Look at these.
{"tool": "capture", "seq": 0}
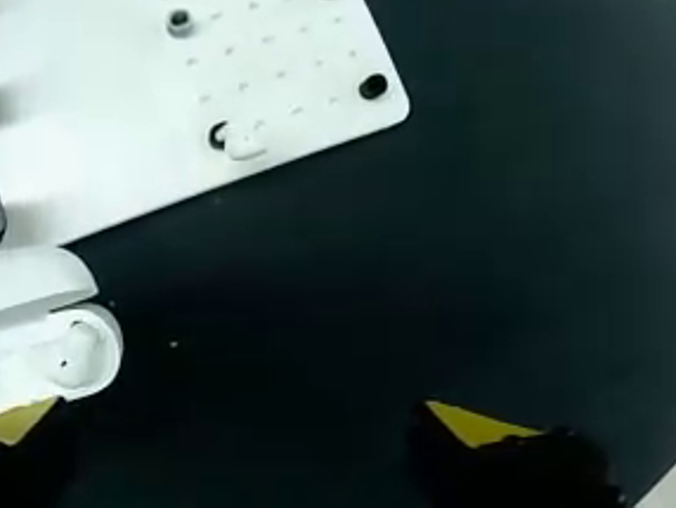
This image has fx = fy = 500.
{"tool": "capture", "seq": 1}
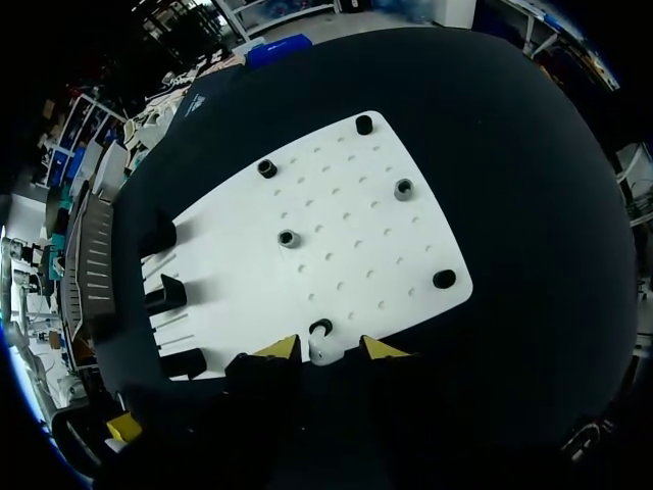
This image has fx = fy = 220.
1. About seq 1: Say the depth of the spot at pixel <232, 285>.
0.151 metres
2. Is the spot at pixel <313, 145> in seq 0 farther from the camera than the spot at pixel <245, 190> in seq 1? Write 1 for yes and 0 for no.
1
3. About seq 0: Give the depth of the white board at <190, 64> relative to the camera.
0.217 metres
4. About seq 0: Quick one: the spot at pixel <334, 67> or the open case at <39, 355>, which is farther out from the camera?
The spot at pixel <334, 67>
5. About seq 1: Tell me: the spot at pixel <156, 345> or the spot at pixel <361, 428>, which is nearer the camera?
The spot at pixel <361, 428>
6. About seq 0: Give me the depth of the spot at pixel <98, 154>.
0.205 metres
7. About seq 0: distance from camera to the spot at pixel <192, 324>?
0.228 metres
